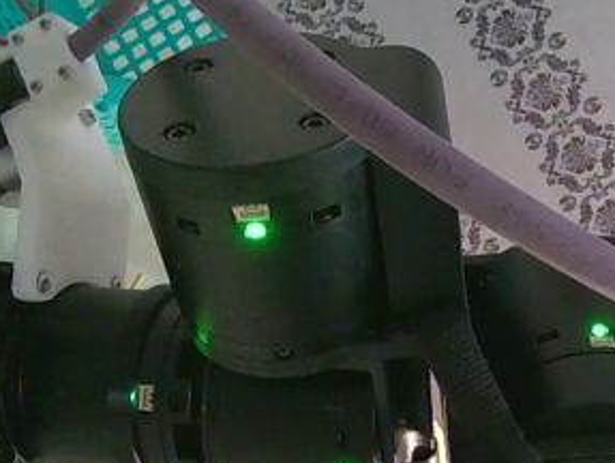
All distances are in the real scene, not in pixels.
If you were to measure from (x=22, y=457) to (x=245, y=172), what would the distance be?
12.7 centimetres

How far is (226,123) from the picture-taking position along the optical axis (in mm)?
178

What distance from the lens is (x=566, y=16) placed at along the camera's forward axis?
687mm

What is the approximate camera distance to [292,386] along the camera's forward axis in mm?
215

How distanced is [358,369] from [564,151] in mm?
545

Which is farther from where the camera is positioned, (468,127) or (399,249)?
(468,127)

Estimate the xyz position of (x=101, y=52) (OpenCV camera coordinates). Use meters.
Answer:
(-0.122, -0.106, 0.554)

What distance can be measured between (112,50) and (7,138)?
0.314m

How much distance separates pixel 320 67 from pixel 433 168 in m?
0.026

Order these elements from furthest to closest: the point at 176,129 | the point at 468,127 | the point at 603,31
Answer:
the point at 468,127
the point at 603,31
the point at 176,129

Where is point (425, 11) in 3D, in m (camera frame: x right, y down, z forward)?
(0.101, -0.184, 0.735)

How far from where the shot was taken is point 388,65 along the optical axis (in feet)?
0.624

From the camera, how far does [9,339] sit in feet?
0.788

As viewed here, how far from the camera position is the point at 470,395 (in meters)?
0.195

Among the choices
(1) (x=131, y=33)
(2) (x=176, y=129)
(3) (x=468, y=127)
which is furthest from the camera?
(3) (x=468, y=127)

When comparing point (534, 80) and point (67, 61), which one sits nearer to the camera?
point (67, 61)

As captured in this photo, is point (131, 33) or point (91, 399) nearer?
point (91, 399)

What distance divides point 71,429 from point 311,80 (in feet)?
0.423

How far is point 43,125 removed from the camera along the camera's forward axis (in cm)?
25.0

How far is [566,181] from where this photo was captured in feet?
2.299

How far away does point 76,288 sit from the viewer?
0.251 m

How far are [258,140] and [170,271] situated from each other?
0.133ft

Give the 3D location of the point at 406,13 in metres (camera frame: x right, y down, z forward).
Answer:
(0.086, -0.183, 0.742)
